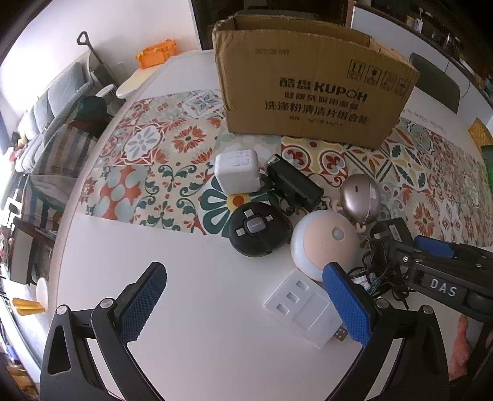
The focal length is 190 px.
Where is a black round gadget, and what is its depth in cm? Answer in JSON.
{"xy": [259, 229], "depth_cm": 17.2}
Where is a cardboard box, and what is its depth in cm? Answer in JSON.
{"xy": [293, 77], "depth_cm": 15.6}
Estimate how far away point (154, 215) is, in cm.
21.6
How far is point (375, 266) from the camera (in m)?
0.151
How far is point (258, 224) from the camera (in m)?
0.173
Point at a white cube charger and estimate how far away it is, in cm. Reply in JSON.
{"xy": [237, 171], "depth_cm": 17.9}
